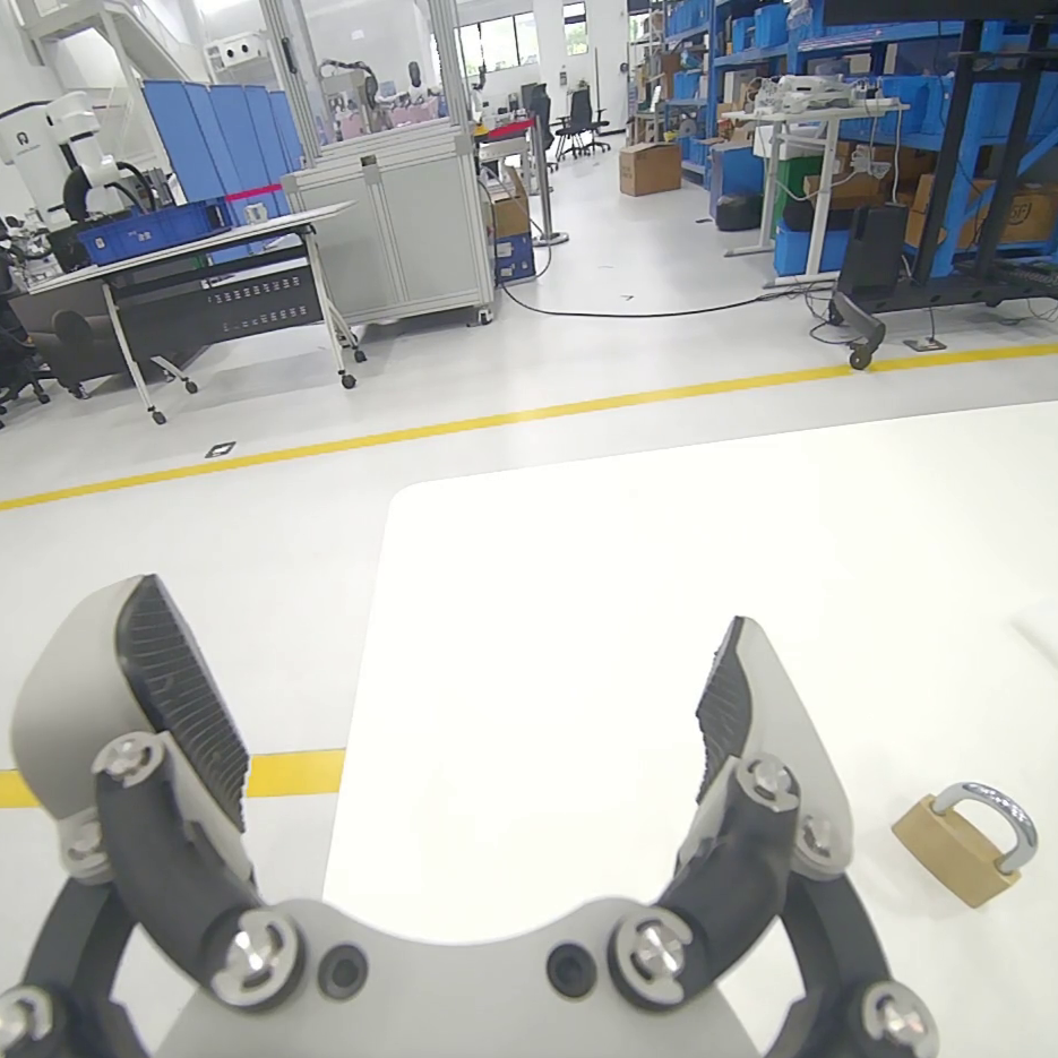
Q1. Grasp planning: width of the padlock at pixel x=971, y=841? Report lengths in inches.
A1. 1.8 in

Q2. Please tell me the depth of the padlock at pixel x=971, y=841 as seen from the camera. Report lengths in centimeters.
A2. 21.8 cm

